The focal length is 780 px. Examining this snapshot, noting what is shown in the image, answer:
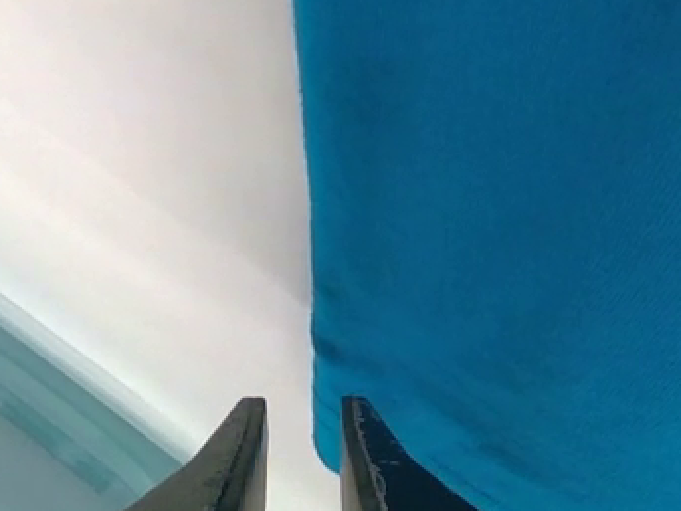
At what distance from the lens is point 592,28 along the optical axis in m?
0.091

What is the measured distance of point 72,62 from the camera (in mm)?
161

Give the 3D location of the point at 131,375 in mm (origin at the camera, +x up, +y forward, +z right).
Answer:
(-43, 271, -75)

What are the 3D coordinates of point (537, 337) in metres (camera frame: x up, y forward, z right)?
(-0.014, 0.127, 0.032)

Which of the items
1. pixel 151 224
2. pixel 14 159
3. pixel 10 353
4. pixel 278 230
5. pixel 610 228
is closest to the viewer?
pixel 610 228

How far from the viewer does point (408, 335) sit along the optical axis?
14.6 centimetres

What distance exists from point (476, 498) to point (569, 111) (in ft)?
0.314

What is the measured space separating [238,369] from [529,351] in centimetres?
10.5

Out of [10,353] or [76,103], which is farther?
[10,353]

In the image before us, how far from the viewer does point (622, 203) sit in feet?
0.337

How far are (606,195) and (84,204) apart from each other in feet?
0.464

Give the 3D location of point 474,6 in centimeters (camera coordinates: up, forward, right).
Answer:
(3.0, 9.8, 1.6)

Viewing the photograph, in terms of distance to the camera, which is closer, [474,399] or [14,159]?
[474,399]

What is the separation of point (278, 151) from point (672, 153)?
0.227 ft

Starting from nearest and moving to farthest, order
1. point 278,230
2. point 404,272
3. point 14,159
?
point 404,272, point 278,230, point 14,159

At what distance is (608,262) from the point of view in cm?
11.0

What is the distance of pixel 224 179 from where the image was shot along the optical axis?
157 millimetres

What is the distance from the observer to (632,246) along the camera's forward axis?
10.6 centimetres

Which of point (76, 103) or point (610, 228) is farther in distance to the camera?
point (76, 103)

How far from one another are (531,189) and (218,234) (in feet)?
0.271

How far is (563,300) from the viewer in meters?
0.119

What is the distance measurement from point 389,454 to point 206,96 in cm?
7.3

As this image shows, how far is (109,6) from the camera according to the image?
14.2 centimetres
